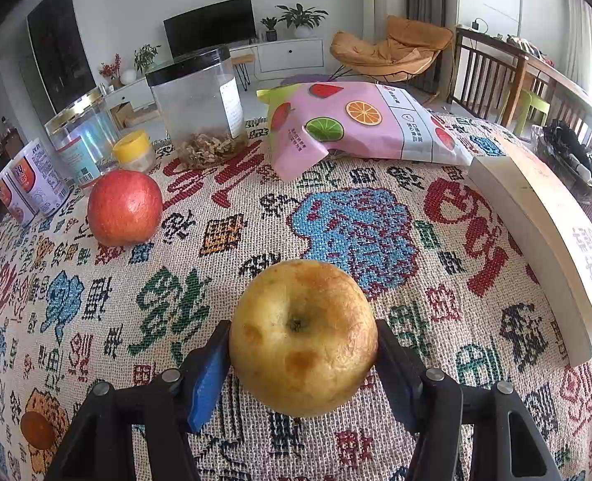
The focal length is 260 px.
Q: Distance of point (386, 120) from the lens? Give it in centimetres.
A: Roughly 20 cm.
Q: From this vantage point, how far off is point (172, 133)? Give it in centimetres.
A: Roughly 23 cm.
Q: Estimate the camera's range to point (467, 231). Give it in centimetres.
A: Roughly 16 cm.
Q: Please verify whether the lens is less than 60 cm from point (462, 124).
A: Yes.
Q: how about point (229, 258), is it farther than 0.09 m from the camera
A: Yes.
